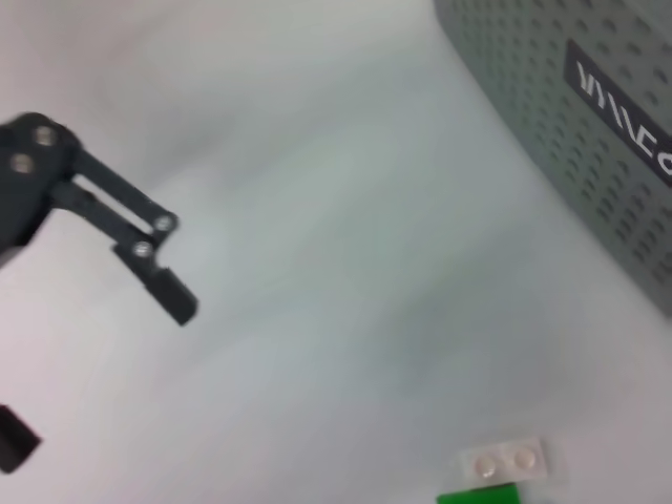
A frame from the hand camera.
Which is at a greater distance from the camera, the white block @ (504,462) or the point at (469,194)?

point at (469,194)

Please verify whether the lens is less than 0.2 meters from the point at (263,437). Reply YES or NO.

NO

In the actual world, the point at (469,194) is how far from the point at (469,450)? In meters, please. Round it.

0.12

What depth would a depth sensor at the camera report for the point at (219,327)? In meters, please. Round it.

0.31

